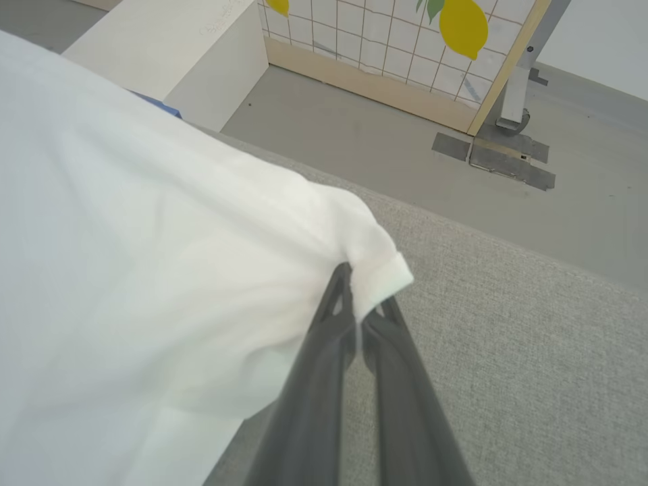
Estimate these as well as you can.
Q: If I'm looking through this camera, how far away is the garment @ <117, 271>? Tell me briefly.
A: Looks like 6.7 in.
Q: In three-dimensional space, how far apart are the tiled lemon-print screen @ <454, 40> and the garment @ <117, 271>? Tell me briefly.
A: Close to 21.3 in.
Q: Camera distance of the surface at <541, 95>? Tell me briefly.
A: That's 25.9 in.
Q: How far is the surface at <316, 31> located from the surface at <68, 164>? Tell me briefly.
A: approx 21.0 in
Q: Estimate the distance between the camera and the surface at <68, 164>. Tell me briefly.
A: I'd say 7.3 in.
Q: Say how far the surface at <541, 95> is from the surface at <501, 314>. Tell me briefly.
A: Looks like 27.7 in.
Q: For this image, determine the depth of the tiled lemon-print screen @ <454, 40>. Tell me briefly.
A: It's roughly 19.1 in from the lens.
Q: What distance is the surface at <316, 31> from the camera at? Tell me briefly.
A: Somewhere near 22.9 in.
